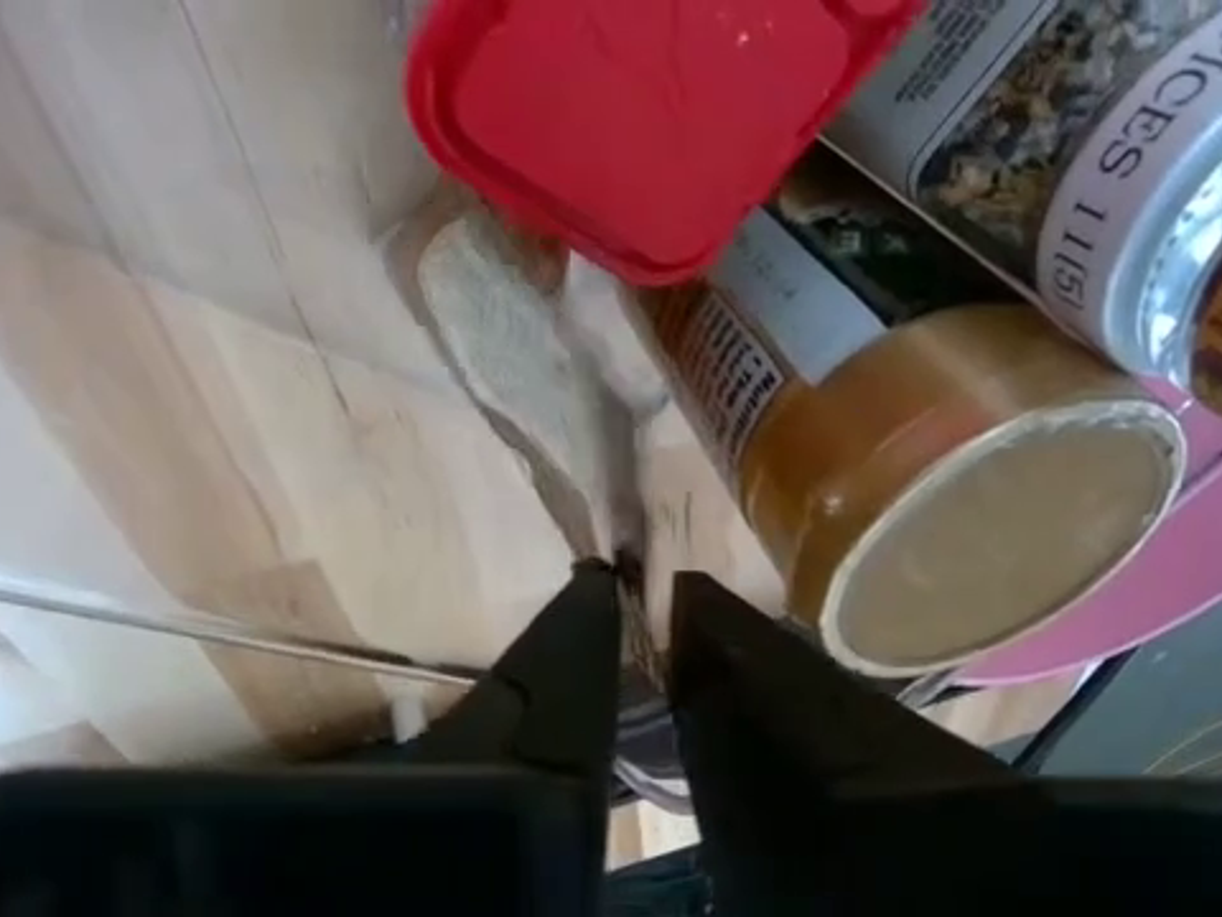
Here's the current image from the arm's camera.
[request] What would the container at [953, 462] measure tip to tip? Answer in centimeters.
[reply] 7.9 centimeters
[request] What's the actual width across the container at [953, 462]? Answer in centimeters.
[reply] 5.1 centimeters
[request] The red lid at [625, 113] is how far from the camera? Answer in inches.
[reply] 3.7 inches
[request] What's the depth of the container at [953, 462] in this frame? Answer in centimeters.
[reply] 11.0 centimeters
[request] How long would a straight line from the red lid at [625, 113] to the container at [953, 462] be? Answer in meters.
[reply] 0.062 meters
